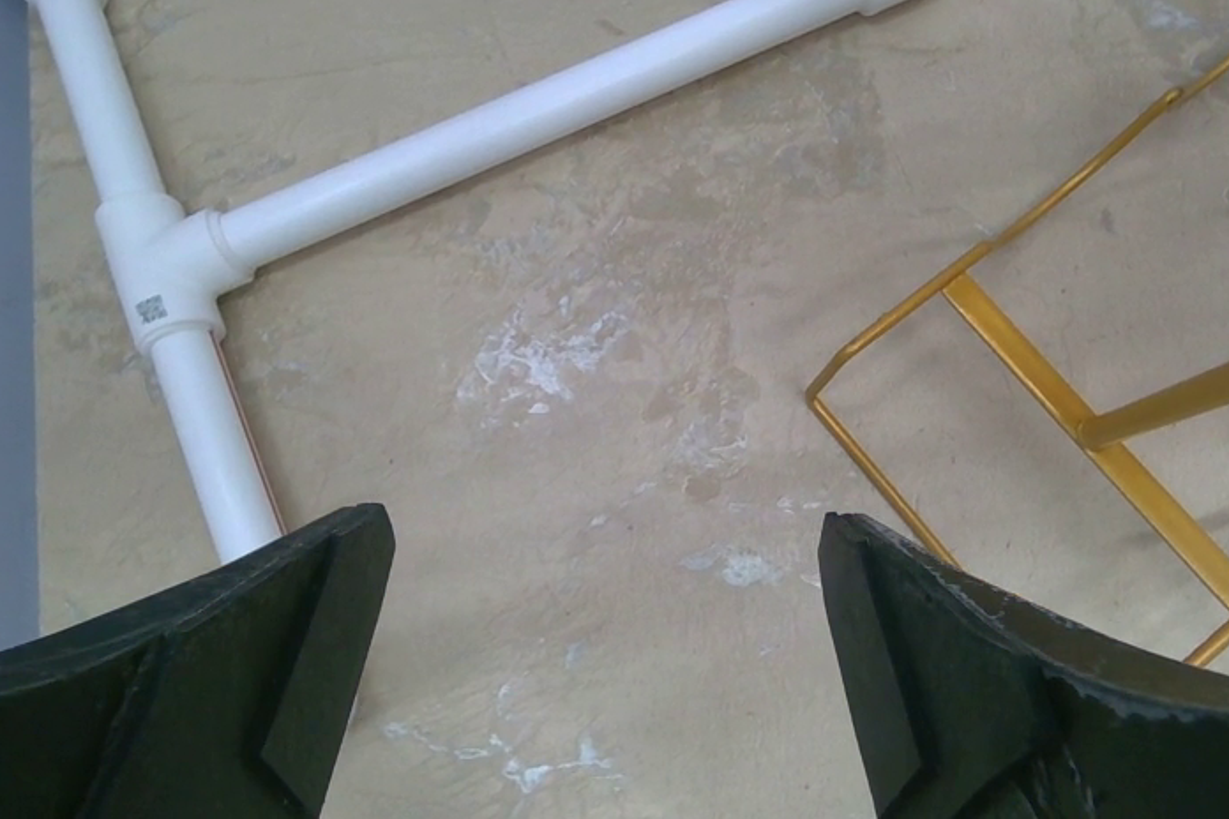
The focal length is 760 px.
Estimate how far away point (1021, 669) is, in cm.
7.3
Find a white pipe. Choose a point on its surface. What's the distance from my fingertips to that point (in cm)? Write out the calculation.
Where the fingertips would meet: pixel (601, 527), depth ≈ 14.8 cm
White pipe: pixel (534, 126), depth ≈ 32.4 cm
Forward = object depth - fingertip depth = 32.4 - 14.8 = 17.6 cm
Right of the fingertips ≈ -3.8 cm
Down from the fingertips ≈ -14.2 cm
Straight-line distance = √(forward² + right² + down²) = √(17.6² + (-3.8)² + (-14.2)²) = 22.9 cm
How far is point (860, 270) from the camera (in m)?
0.325
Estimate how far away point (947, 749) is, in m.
0.089
